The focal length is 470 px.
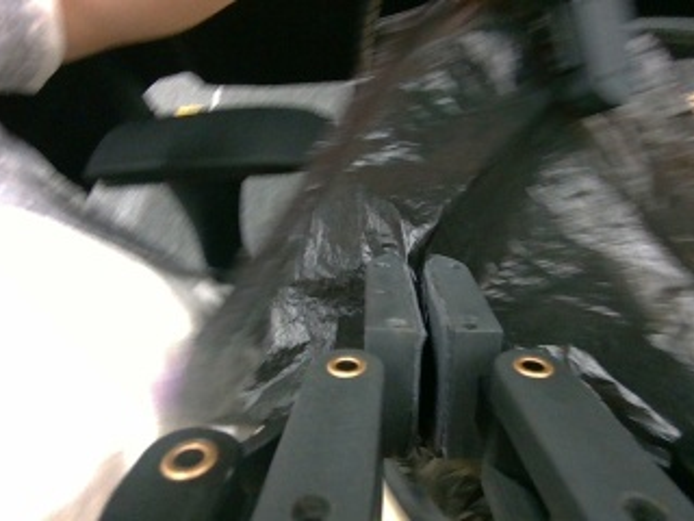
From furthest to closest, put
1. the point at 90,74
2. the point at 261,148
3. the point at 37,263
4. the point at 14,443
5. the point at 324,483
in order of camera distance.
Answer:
the point at 90,74, the point at 261,148, the point at 37,263, the point at 14,443, the point at 324,483

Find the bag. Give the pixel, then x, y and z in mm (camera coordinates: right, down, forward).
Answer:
(584, 218), at (89, -16, 171)

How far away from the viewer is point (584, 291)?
0.16 meters

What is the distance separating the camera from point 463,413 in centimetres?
8.1

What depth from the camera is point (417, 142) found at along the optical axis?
17.4 centimetres

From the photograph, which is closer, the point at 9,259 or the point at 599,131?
the point at 599,131

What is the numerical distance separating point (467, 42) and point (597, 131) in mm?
61

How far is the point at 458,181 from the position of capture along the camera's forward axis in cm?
16.8

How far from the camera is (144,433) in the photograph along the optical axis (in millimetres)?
312

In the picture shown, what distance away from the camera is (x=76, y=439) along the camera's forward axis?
11.44 inches

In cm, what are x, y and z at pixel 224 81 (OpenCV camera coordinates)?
(-36.1, -53.2, 141.8)

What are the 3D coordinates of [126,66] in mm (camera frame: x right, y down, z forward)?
(-604, -535, 1325)

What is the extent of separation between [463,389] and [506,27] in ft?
0.49

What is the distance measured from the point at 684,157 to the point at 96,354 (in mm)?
343

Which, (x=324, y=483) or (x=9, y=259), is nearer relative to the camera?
(x=324, y=483)

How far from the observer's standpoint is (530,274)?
0.16 m

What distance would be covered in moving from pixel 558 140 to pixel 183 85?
1.64m

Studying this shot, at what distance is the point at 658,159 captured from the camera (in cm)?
17.7
